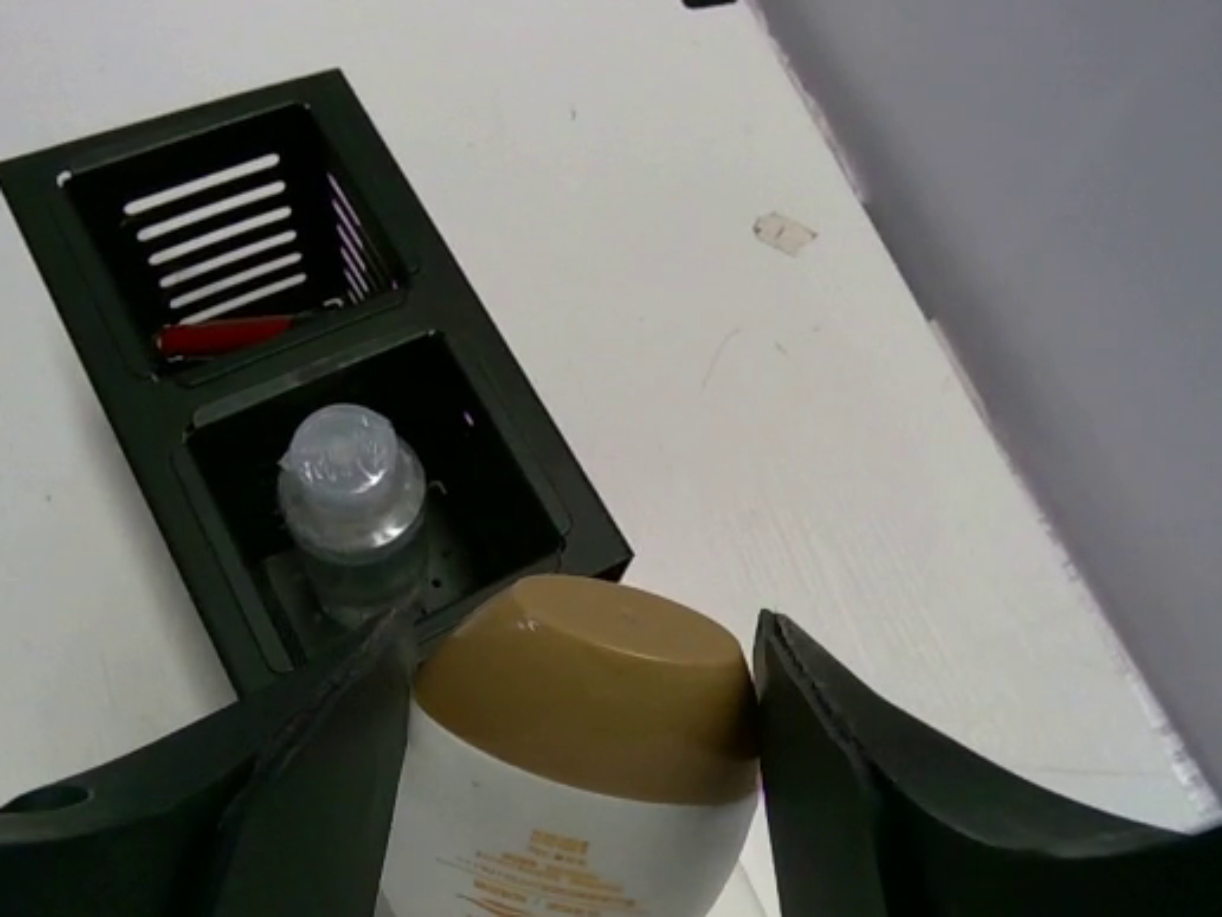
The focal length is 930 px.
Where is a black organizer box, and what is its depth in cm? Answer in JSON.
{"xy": [264, 200], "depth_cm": 31.4}
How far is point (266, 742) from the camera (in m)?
0.092
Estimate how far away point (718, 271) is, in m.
0.455
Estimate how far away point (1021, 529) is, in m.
0.433
